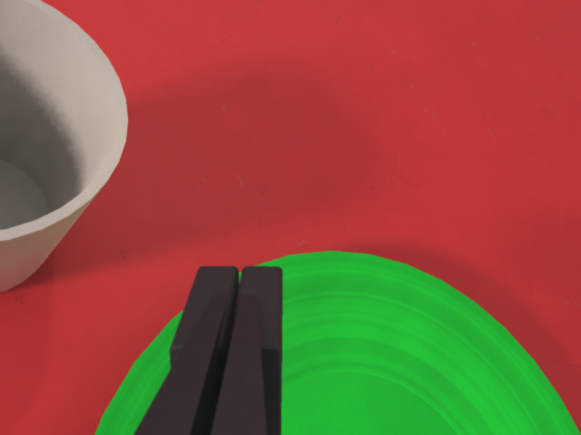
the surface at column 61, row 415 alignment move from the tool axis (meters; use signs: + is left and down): (0.07, 0.07)
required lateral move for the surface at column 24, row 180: left
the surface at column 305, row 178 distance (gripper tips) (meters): 0.17
